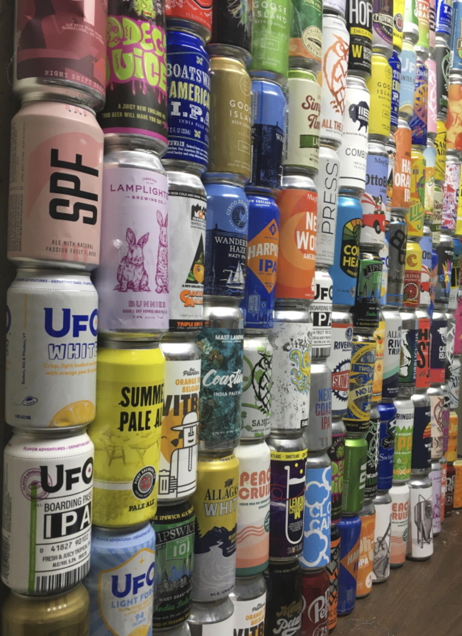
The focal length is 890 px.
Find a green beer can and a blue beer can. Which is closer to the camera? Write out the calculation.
Green beer can: at (354, 473), depth ≈ 118.9 cm
Blue beer can: at (188, 102), depth ≈ 82.8 cm
Comparison: 82.8 < 118.9
Closer to the camera: blue beer can
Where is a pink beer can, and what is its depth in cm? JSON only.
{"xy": [133, 246], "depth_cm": 75.9}
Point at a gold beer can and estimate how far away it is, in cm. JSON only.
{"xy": [127, 432], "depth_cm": 76.7}
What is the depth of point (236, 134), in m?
0.89
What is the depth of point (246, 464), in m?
0.94
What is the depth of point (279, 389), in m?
0.99
